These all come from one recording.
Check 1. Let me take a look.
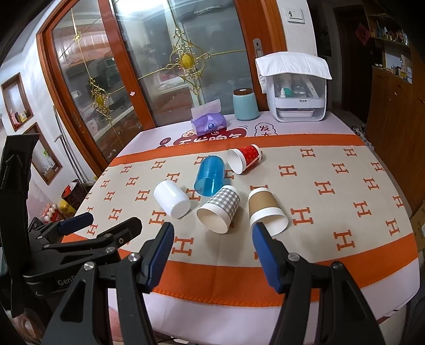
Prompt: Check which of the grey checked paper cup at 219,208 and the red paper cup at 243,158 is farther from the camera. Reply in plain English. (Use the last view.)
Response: Comparing the grey checked paper cup at 219,208 with the red paper cup at 243,158, the object at greater depth is the red paper cup.

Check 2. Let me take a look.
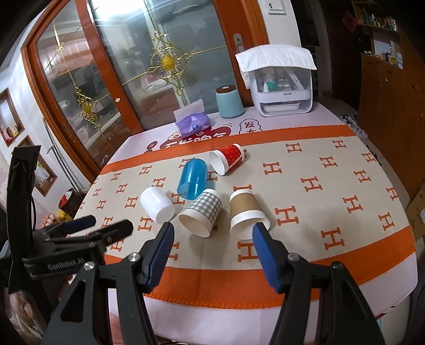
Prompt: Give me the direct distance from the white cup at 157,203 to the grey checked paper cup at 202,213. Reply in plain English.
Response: The vector from the white cup at 157,203 to the grey checked paper cup at 202,213 has a length of 5.0 in.

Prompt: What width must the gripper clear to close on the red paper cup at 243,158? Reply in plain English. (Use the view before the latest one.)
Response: The red paper cup at 243,158 measures 2.4 in across.

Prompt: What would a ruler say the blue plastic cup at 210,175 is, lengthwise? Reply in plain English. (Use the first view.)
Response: Measured along its longest side, the blue plastic cup at 210,175 is about 4.4 in.

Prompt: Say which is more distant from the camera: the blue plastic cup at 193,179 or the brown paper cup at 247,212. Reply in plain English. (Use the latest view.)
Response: Between the blue plastic cup at 193,179 and the brown paper cup at 247,212, the object deeper in the scene is the blue plastic cup.

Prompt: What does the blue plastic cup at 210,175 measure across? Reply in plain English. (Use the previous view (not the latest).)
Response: A gripper closing on the blue plastic cup at 210,175 needs an opening of about 2.7 in.

